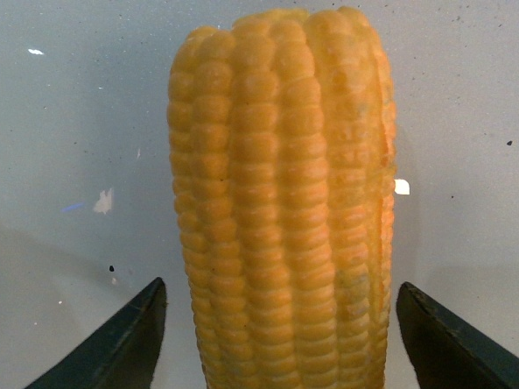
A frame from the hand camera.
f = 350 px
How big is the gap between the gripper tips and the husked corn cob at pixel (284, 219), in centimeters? 4.1
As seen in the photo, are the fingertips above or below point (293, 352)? above
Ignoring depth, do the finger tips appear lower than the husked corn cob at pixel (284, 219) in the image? yes
